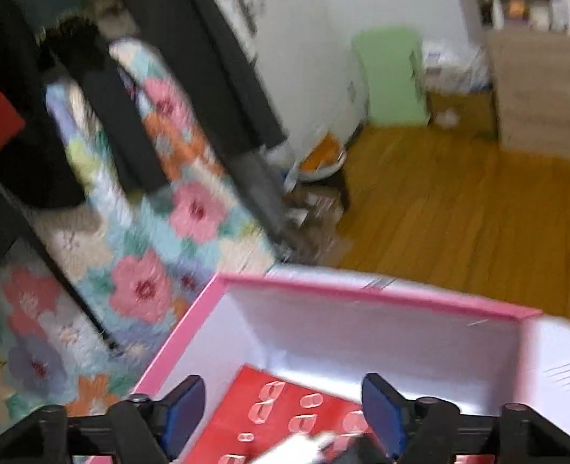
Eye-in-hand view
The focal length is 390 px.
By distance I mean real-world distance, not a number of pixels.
| spatial distance the spot at pixel (378, 364) to the spot at pixel (246, 352) | 104 millimetres. |
| spatial distance the spot at pixel (65, 39) to the spot at pixel (540, 402) | 985 millimetres. |
| spatial distance the spot at pixel (478, 321) to the spot at pixel (415, 417) | 111 millimetres. |
| more remote of the spot at pixel (478, 321) and the spot at pixel (415, 417) | The spot at pixel (478, 321). |
| the spot at pixel (65, 39) distance to camera | 708 millimetres. |
